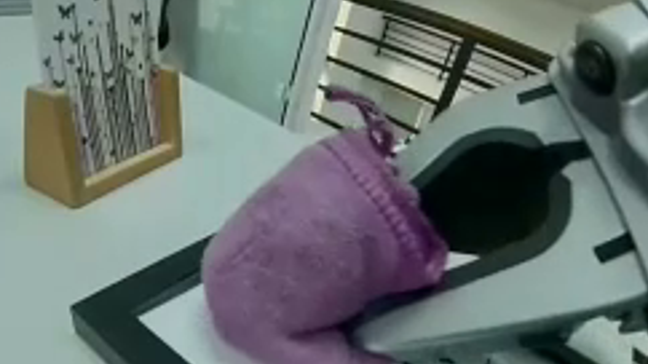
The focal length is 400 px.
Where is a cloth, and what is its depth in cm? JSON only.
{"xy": [338, 234], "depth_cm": 11.6}
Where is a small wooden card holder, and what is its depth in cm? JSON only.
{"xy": [52, 143], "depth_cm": 18.4}
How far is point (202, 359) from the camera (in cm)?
13.8
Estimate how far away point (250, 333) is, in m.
0.129
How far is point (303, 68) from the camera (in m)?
2.168
